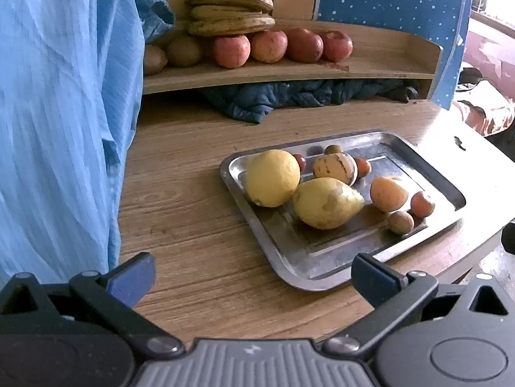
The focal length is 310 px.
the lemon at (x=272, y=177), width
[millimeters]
Approximately 55 millimeters.

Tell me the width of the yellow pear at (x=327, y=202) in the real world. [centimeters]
Approximately 6.1 centimeters.

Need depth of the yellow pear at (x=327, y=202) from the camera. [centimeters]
Approximately 27.5 centimeters.

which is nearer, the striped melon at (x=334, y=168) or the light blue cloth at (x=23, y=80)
The light blue cloth.

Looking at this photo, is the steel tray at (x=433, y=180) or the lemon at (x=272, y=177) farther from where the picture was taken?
The steel tray.

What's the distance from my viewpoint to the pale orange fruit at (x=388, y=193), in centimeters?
Approximately 31.3 centimeters.

